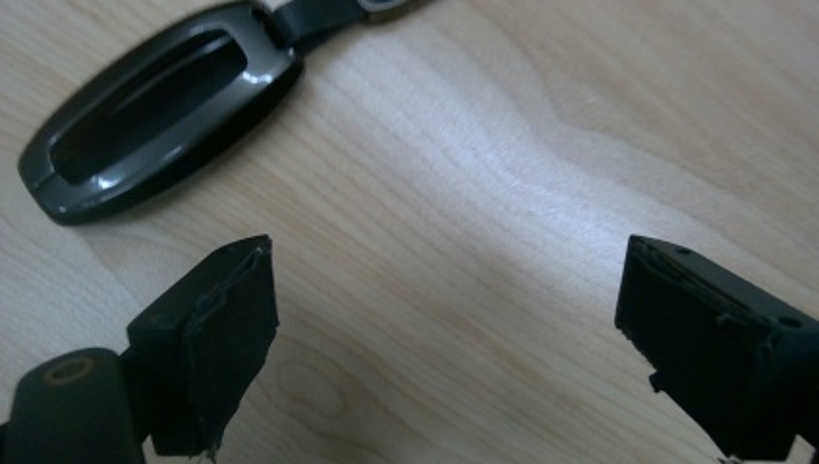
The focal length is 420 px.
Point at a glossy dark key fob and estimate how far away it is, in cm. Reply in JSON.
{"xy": [157, 115], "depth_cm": 12.1}
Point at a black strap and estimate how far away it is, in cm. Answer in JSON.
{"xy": [306, 22], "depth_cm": 12.7}
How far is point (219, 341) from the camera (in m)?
0.07
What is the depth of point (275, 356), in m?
0.14
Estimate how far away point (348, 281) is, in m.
0.14
